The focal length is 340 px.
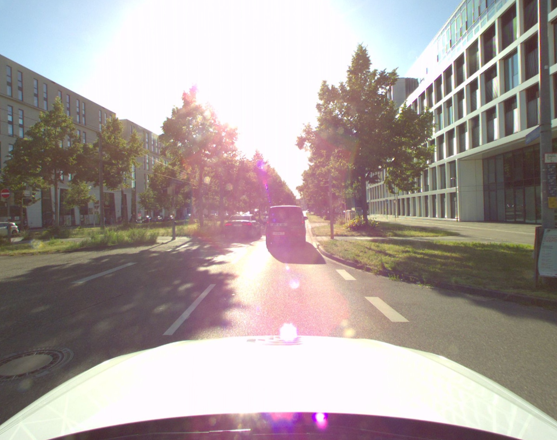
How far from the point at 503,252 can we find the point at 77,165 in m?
28.5

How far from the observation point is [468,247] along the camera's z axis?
12638mm

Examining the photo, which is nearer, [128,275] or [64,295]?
[64,295]

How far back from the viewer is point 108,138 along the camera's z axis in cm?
3261

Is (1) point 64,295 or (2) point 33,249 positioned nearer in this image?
(1) point 64,295

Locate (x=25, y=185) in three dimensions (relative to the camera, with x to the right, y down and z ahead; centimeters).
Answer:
(-2651, -354, 3433)

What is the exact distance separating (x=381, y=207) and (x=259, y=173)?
3990 centimetres

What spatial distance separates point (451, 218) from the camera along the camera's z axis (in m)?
38.1

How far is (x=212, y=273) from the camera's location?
8.36m

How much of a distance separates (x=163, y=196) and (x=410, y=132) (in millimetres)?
32614

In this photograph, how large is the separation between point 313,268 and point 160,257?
18.2 feet

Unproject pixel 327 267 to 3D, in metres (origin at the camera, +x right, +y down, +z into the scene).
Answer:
(1.35, 1.28, 9.39)

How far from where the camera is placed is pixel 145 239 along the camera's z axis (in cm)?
1627

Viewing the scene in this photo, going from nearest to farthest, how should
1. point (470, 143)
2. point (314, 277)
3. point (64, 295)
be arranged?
point (64, 295) < point (314, 277) < point (470, 143)

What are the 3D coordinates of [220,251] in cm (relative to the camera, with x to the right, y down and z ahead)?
(-224, 117, 1285)

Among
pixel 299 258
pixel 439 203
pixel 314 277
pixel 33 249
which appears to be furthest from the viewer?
pixel 439 203

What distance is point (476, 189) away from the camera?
116ft

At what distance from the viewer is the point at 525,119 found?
979 inches

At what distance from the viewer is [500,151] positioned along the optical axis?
1200 inches

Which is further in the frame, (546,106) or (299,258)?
(299,258)

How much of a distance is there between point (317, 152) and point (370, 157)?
504 centimetres

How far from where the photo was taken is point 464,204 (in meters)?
35.6

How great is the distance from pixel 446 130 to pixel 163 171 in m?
34.7
